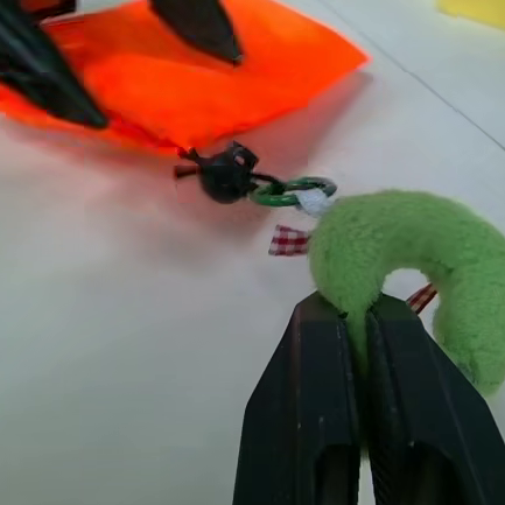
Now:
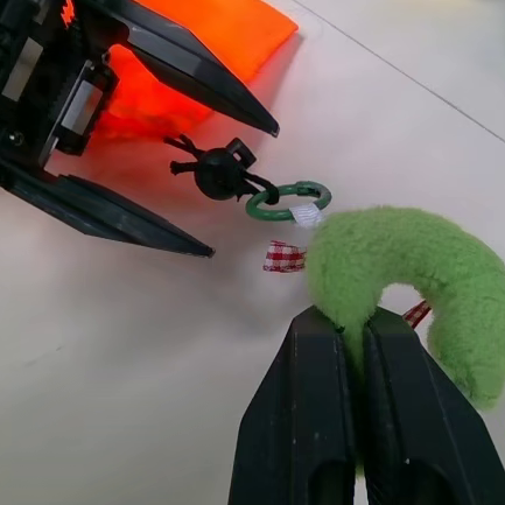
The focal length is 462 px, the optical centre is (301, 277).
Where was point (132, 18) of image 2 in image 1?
moved
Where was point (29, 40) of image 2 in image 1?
moved
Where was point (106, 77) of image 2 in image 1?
moved
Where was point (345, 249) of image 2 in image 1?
moved
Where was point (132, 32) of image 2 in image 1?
moved
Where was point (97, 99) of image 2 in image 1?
moved
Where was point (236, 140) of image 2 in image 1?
moved
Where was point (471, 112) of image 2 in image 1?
out of view
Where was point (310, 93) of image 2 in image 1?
[370, 128]
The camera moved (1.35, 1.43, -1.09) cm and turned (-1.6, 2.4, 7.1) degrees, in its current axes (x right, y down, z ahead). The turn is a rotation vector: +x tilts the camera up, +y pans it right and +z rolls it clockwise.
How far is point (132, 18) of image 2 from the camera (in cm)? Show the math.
In image 1: it moved, so can't triangulate
Depth ≈ 14.4 cm
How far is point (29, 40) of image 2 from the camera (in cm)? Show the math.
In image 1: it moved, so can't triangulate
Depth ≈ 13.7 cm
